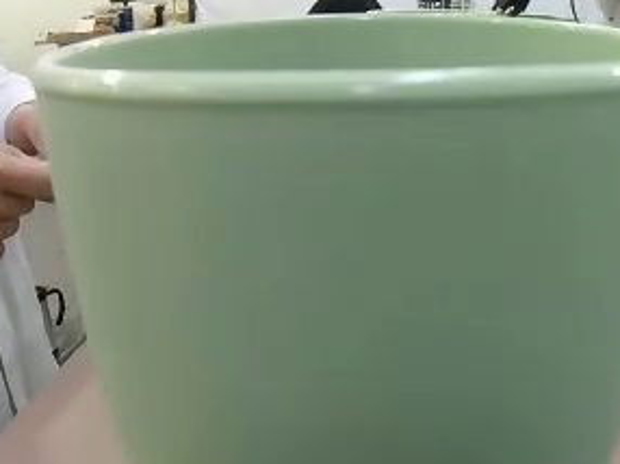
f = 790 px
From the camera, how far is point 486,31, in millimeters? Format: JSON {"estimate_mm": 111}
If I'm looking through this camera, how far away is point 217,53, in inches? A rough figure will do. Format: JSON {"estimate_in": 4}
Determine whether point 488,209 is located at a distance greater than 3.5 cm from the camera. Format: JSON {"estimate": true}
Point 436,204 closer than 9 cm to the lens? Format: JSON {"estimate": true}
